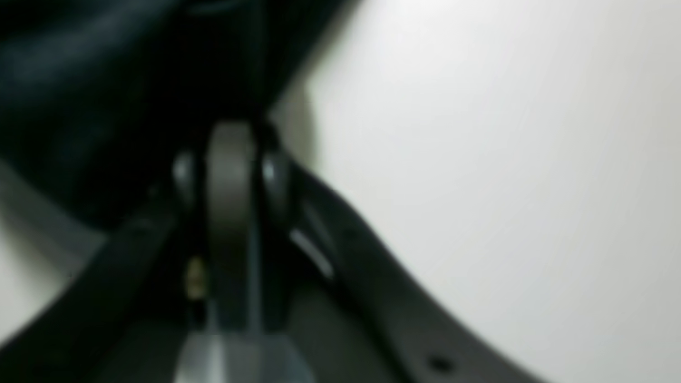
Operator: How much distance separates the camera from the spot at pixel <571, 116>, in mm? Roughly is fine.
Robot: 102
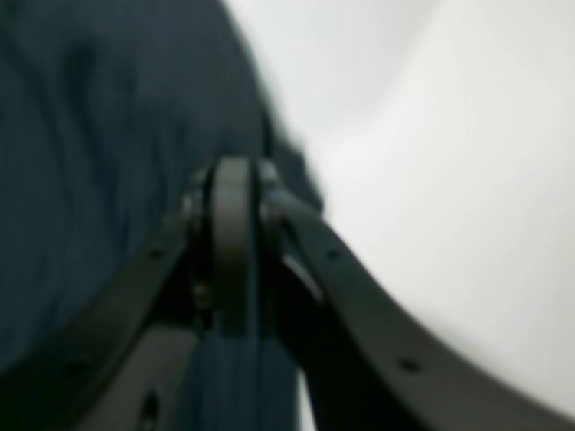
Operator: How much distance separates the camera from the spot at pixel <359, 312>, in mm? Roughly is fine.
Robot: 70
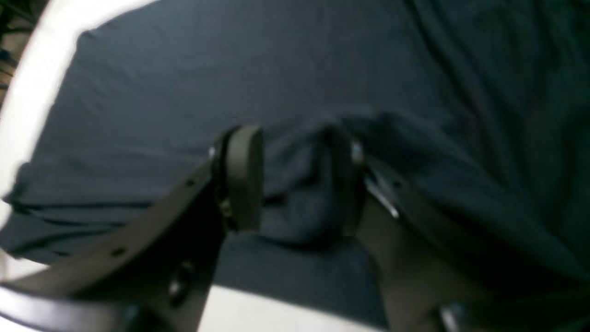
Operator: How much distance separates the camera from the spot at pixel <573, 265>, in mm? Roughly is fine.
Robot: 112
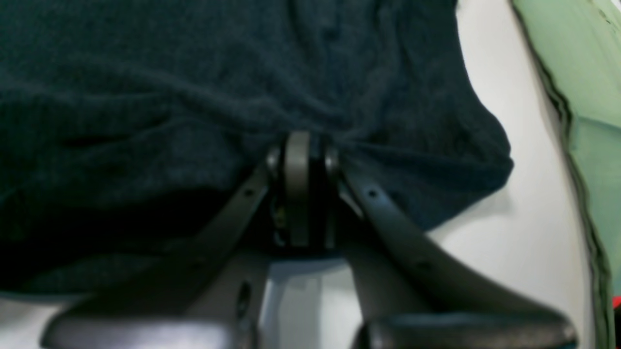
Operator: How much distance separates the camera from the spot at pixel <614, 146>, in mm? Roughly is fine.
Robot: 235
